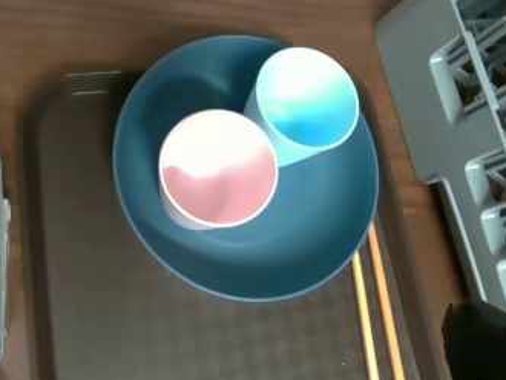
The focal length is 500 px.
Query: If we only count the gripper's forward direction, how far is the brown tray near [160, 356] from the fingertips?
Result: 0.182 m
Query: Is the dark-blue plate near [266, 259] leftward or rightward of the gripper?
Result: right
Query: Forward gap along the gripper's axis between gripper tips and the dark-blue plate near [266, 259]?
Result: 0.239 m
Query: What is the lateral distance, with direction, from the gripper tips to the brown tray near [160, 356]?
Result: left 0.044 m
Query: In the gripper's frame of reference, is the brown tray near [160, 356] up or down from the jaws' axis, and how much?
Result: down 0.214 m
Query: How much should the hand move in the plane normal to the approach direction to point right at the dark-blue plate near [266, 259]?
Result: right 0.034 m and down 0.173 m
